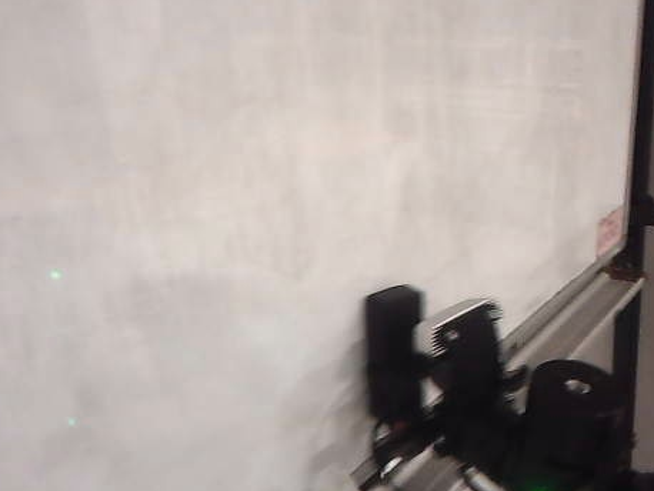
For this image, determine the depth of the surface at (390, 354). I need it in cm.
about 51.9 cm
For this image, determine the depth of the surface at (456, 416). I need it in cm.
about 48.5 cm
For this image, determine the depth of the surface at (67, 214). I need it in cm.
about 34.3 cm
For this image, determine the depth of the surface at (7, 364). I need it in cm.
about 33.4 cm
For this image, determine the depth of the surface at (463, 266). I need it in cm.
about 63.7 cm
